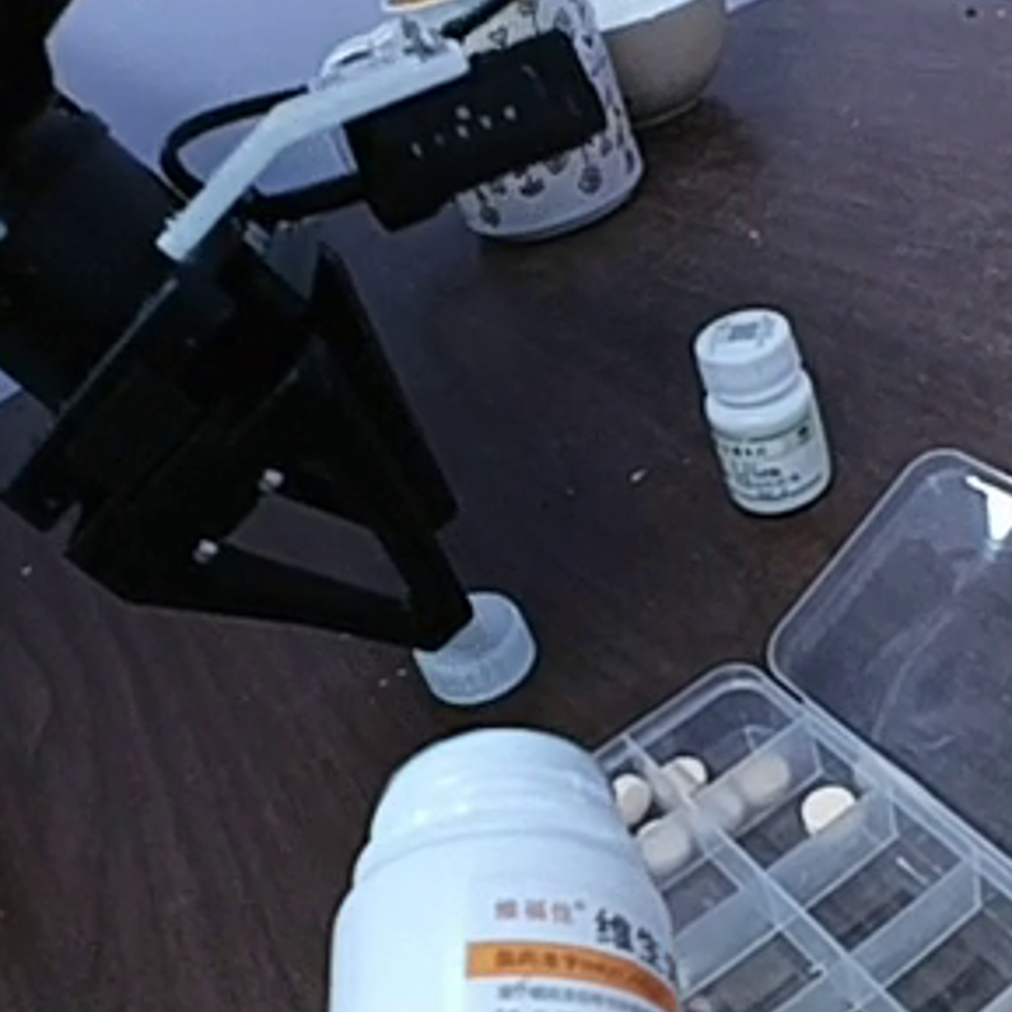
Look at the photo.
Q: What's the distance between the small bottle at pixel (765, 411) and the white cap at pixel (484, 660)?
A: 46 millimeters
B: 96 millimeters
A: B
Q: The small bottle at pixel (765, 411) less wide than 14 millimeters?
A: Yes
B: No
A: B
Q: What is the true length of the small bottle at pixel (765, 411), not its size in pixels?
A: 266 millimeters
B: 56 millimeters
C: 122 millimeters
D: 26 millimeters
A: B
